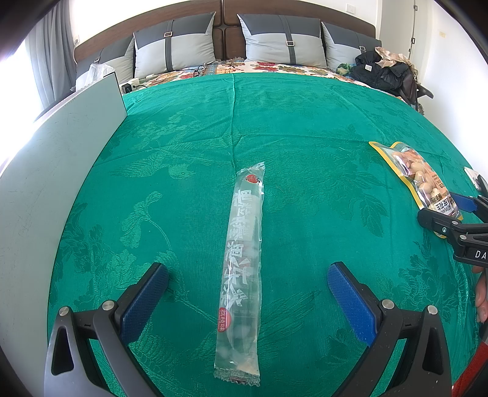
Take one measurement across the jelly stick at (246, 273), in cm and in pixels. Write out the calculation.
Physical span ~ 2.1 cm
Opposite edges: (222, 273), (260, 274)
Apparent span = sqrt((260 - 222)**2 + (274 - 273)**2) = 38 px
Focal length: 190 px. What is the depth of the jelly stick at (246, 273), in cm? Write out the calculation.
Distance from the camera = focal length * physical span / apparent span = 190 * 2.1 / 38 = 10.5 cm
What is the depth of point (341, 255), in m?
0.12
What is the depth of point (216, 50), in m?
0.91
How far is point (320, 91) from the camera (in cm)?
33.0
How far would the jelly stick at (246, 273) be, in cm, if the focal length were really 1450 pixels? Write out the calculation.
Distance from the camera = focal length * physical span / apparent span = 1450 * 2.1 / 38 = 80.1 cm
